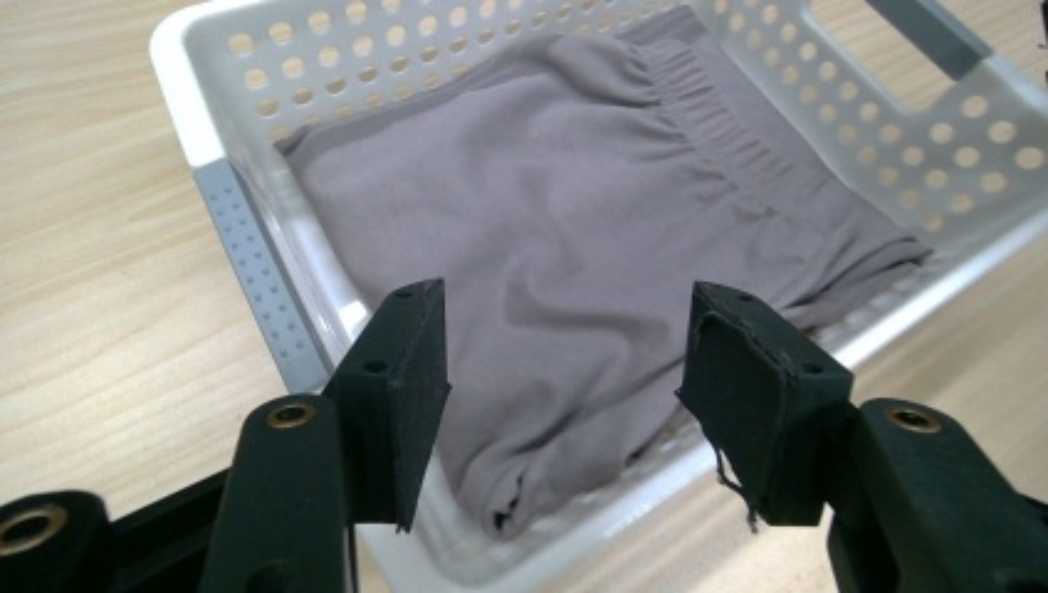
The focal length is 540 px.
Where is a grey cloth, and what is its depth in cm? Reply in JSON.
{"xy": [594, 179], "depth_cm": 25.0}
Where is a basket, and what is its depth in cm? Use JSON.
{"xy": [270, 67], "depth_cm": 20.8}
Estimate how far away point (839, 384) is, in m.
0.072
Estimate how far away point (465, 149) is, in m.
0.247
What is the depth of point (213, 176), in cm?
15.7
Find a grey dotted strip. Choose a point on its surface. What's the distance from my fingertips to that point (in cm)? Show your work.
Where the fingertips would meet: pixel (572, 327), depth ≈ 11.2 cm
Grey dotted strip: pixel (302, 364), depth ≈ 13.6 cm
Forward = object depth - fingertip depth = 13.6 - 11.2 = 2.4 cm
Right of the fingertips ≈ -6.7 cm
Down from the fingertips ≈ 1.1 cm
Total distance = √(forward² + right² + down²) = √(2.4² + (-6.7)² + 1.1²) = 7.2 cm
